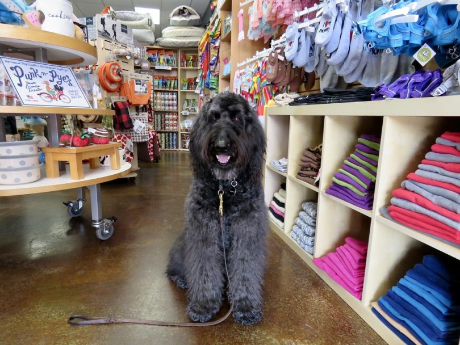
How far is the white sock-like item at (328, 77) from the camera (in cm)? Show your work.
Edge pixels: (329, 65), (329, 88)
Real size ≈ 16.4 cm
Apparent size = 88 - 65 = 23 px
Focal length ≈ 280 px
Distance = focal length · real size / apparent size = 280 · 16.4 / 23 = 199.7 cm
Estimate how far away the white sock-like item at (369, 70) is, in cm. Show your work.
Edge pixels: (371, 52), (367, 86)
Real size ≈ 20.2 cm
Apparent size = √((371 - 367)² + (86 - 52)²) = 34 px
Distance = focal length · real size / apparent size = 280 · 20.2 / 34 = 166.4 cm
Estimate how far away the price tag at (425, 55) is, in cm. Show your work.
Edge pixels: (431, 47), (417, 61)
Real size ≈ 7.8 cm
Apparent size = √((431 - 417)² + (61 - 47)²) = 20 px
Distance = focal length · real size / apparent size = 280 · 7.8 / 20 = 109.2 cm
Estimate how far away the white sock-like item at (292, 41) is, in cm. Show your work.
Edge pixels: (293, 23), (290, 61)
Real size ≈ 26.9 cm
Apparent size = √((293 - 290)² + (61 - 23)²) = 38 px
Distance = focal length · real size / apparent size = 280 · 26.9 / 38 = 198.2 cm
